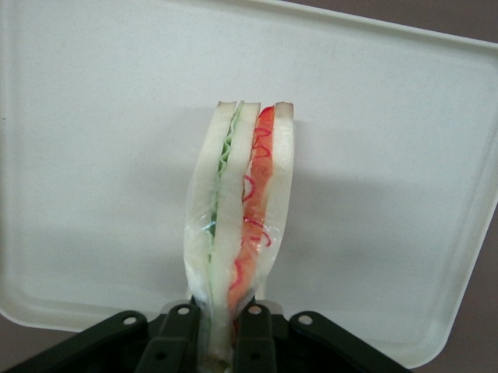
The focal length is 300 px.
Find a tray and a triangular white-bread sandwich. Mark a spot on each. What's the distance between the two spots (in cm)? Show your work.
Tray: at (113, 85), depth ≈ 21.0 cm
Triangular white-bread sandwich: at (239, 193), depth ≈ 13.2 cm
Difference in the image plane ≈ 11.8 cm
Depth difference = 21.0 − 13.2 = 7.8 cm
Total distance = √(difference in the image plane² + depth difference²) = √(11.8² + 7.8²) = 14.1 cm
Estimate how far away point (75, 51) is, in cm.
20.4
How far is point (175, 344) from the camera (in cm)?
9.1
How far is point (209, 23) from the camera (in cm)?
20.2
